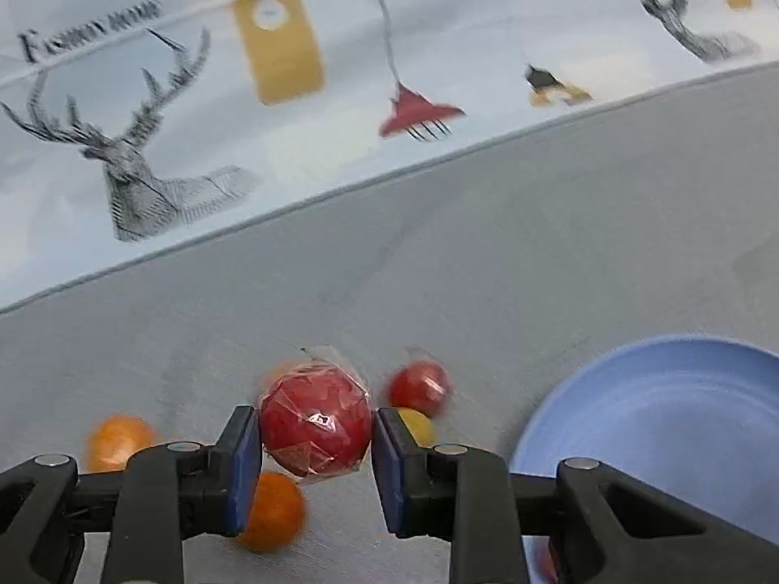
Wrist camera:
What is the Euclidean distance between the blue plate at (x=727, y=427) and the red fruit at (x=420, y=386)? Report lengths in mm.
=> About 166 mm.
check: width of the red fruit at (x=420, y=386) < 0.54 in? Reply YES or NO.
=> NO.
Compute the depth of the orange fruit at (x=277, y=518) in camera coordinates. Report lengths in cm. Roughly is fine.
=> About 25 cm.
